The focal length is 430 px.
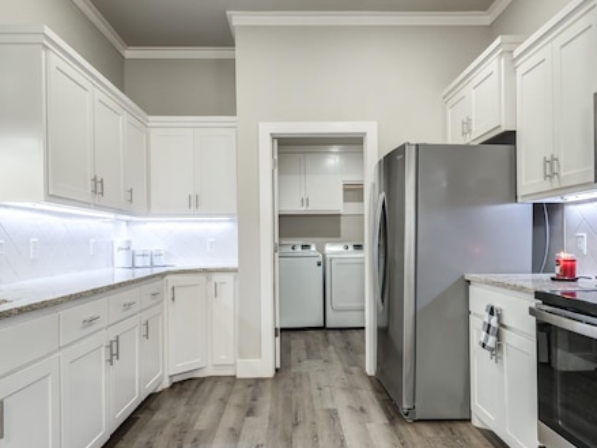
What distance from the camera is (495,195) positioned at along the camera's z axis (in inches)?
102

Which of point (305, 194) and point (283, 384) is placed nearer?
point (283, 384)

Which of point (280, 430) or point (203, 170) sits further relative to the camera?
point (203, 170)

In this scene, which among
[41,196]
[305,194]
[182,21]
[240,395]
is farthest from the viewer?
[305,194]

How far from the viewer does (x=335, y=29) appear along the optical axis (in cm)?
359

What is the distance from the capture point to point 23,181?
222cm

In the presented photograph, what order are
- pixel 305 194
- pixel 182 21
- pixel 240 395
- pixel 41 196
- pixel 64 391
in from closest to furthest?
pixel 64 391 → pixel 41 196 → pixel 240 395 → pixel 182 21 → pixel 305 194

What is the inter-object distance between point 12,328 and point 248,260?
208 centimetres

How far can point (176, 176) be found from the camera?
3768 millimetres

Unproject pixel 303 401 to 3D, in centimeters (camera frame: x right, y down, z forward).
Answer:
(4, 123, 296)

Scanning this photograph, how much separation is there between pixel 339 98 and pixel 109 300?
234 cm

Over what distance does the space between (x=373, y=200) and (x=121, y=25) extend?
256 centimetres

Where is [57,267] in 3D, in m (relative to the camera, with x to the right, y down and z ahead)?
(-1.60, 0.29, 2.89)

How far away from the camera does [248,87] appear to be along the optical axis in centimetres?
356

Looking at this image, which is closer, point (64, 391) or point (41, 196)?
point (64, 391)

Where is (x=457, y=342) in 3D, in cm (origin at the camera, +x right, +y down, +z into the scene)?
(97, 72, 258)

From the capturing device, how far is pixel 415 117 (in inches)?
141

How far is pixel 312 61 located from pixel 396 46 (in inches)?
27.9

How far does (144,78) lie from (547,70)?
3.39 meters

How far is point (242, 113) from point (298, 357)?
7.51ft

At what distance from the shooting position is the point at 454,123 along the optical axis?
3.35 m

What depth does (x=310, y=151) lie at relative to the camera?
227 inches

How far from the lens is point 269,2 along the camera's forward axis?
3379mm
